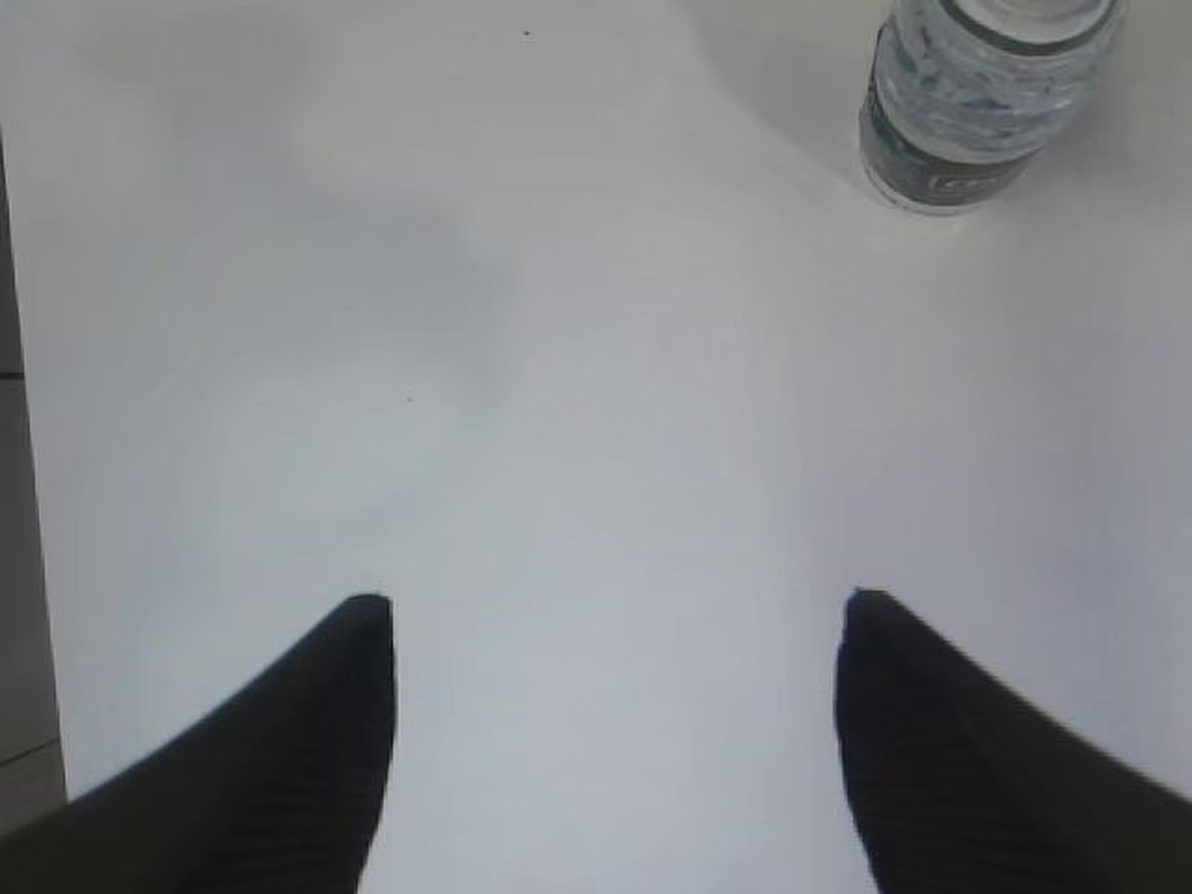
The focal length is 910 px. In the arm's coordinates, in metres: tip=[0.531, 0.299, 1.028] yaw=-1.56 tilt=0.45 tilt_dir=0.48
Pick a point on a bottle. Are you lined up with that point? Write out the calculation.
Bottle: pixel (978, 79)
Going straight down, the gripper lands at: (738, 515)
Gap right in the picture: about 0.066 m
Gap up in the picture: about 0.119 m
Picture right, in the arm's axes = (cos(yaw), sin(yaw)) = (cos(-1.56), sin(-1.56)) = (0.011, -1.000)
Picture up, in the arm's axes = (-sin(yaw), cos(yaw)) = (1.000, 0.011)
Move = gap right * picture right + gap up * picture up = 0.066 * (0.011, -1.000) + 0.119 * (1.000, 0.011) = (0.120, -0.065) m
New position = tip + move = (0.531, 0.299) + (0.120, -0.065) = (0.651, 0.234) m
Length of the move = sqrt(0.120^2 + (-0.065)^2) = 0.136 m
Lined up (within 0.02 m)? 0.136 >= 0.02, so no
